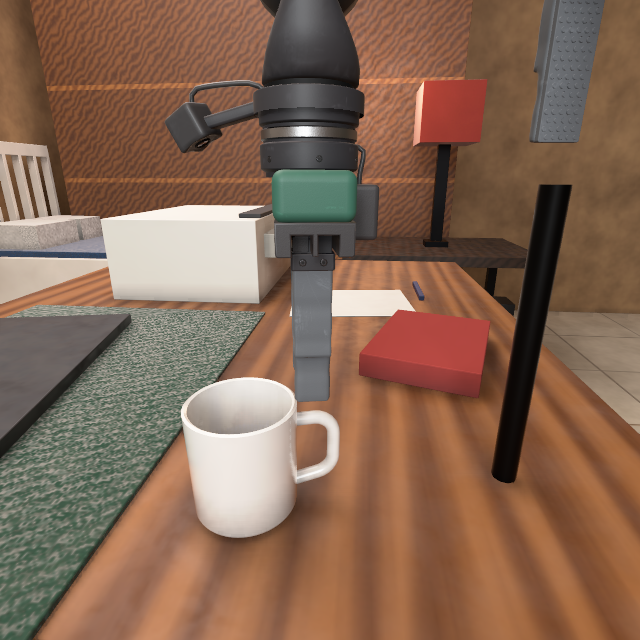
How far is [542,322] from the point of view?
32.7 centimetres

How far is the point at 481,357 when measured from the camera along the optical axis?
1.823ft

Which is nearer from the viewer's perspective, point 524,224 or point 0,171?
point 0,171

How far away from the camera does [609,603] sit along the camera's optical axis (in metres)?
0.27

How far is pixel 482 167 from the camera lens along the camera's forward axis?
119.29 inches

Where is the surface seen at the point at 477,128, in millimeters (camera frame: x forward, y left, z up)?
(1915, -733, 891)

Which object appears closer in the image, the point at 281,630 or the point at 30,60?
the point at 281,630

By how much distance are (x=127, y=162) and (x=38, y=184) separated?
62.0cm

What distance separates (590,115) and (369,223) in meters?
3.45

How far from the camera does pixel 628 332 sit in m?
2.87

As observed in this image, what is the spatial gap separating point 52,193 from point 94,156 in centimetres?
46.5

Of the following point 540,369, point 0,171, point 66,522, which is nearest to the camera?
point 66,522

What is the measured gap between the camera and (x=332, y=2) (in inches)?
8.48

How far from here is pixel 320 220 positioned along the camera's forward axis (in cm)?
23.1

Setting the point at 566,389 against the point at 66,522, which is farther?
the point at 566,389

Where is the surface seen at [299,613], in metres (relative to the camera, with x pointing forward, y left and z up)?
(0.265, 0.013, -0.189)

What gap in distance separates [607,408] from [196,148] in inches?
21.03

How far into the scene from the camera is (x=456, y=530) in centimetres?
32.7

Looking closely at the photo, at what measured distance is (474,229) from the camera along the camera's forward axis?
3.18 m

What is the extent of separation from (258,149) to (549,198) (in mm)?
2461

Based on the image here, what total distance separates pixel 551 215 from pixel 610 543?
0.832ft

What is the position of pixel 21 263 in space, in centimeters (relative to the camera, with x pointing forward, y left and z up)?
(217.3, 157.6, 29.8)

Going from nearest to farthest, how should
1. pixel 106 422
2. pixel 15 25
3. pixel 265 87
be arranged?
pixel 265 87
pixel 106 422
pixel 15 25
